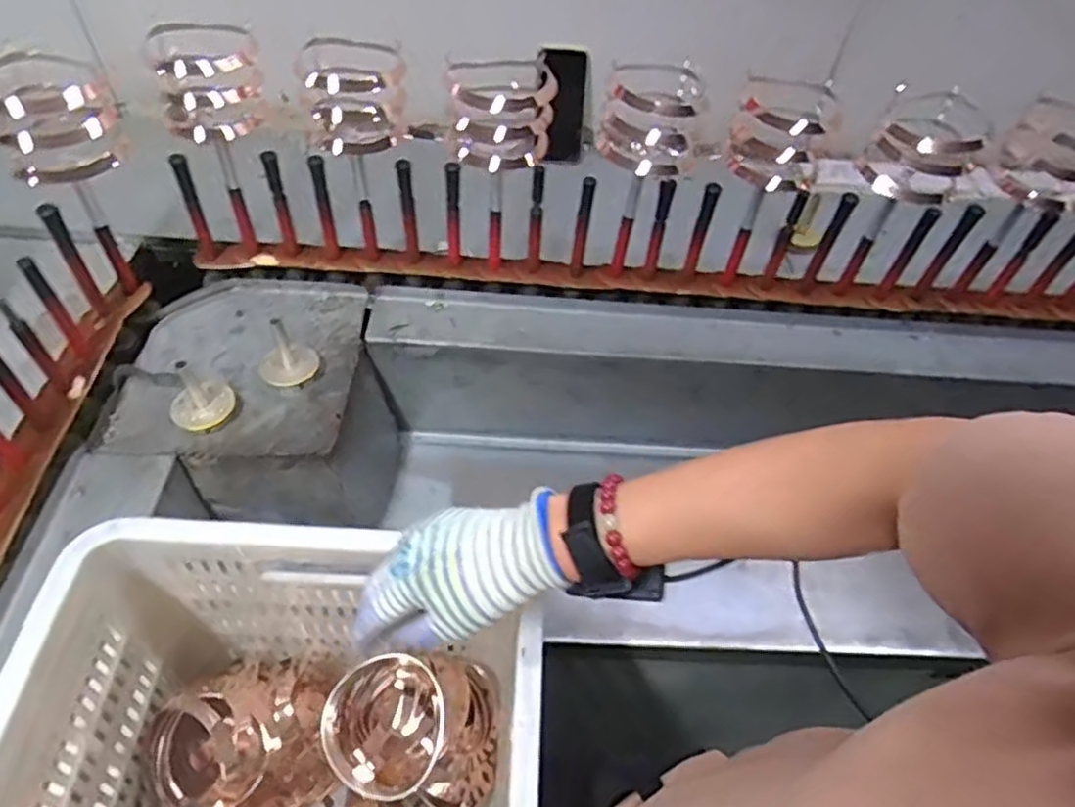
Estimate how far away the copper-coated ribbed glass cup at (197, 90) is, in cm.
72.6
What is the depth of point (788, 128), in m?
0.690
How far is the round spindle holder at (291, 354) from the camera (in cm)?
76.4
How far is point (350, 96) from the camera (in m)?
0.693
